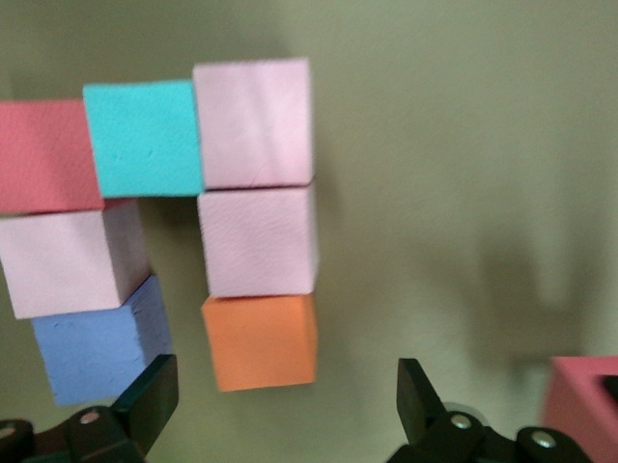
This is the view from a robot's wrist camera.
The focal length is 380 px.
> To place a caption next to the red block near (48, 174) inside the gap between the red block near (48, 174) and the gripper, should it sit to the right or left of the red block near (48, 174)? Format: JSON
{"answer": "right"}
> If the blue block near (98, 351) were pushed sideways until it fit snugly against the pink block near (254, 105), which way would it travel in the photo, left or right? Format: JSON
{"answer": "right"}
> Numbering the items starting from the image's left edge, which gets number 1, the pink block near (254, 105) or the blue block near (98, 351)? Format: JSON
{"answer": "the blue block"}
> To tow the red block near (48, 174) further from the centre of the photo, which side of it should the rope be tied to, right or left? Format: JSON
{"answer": "left"}
